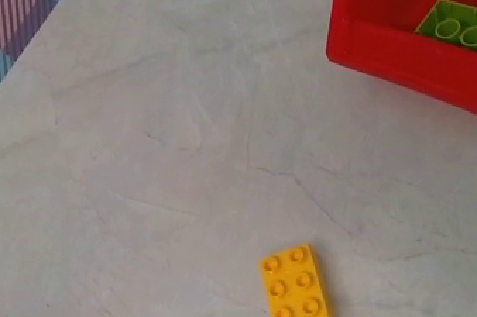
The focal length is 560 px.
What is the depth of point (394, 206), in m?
0.321
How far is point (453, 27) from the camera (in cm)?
31.9
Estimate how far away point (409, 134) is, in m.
0.332
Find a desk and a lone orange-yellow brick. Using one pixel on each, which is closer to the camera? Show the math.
Desk: at (148, 114), depth ≈ 45.4 cm
Lone orange-yellow brick: at (297, 290), depth ≈ 31.3 cm
Depths: 31.3 < 45.4
Answer: lone orange-yellow brick
